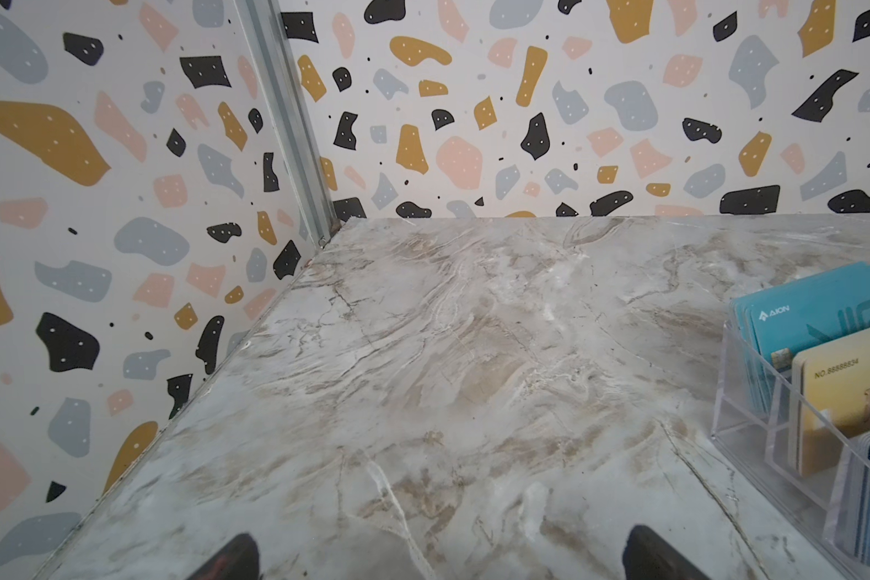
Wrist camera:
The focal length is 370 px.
gap fingertips the teal card at pixel x=811, y=322: 22 cm
fingertip-to-gold card at pixel x=869, y=385 distance: 21 cm
